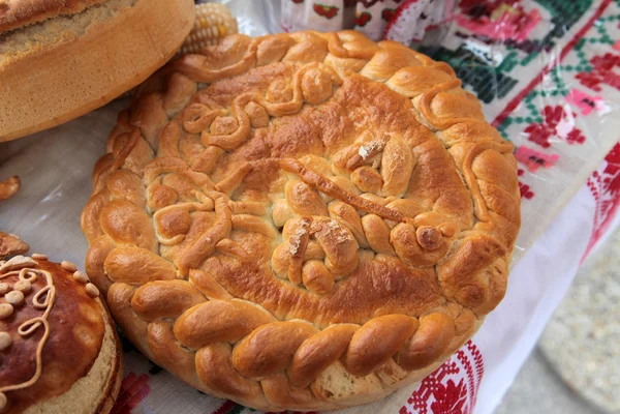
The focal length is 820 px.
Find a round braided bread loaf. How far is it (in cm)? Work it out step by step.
Position in the image: (302, 217)
Edges: (88, 233), (519, 202)
Apparent span = √((519 − 88)² + (233 − 202)²) = 432 px
Actual span ≈ 33.6 cm
Depth = focal length × actual span / apparent span = 820 × 33.6 / 432 = 63.8 cm
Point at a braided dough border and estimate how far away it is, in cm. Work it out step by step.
Position in the image: (243, 326)
Edges: (88, 236), (519, 224)
Apparent span = √((519 − 88)² + (236 − 224)²) = 431 px
Actual span ≈ 32.4 cm
Depth = focal length × actual span / apparent span = 820 × 32.4 / 431 = 61.6 cm
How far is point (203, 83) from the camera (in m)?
0.724
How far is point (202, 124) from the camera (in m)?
0.689
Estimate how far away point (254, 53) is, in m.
0.731
